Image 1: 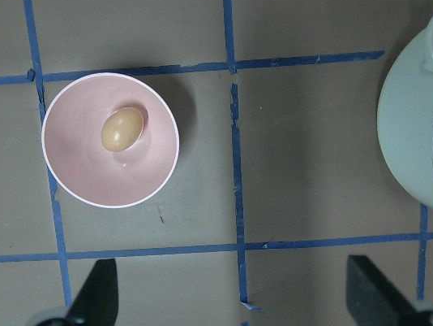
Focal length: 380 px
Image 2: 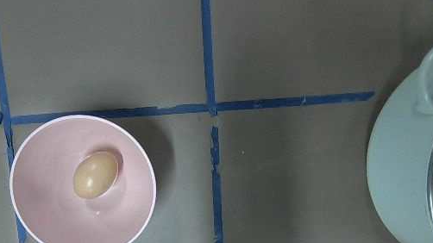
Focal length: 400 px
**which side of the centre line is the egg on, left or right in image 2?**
left

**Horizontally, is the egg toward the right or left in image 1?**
left

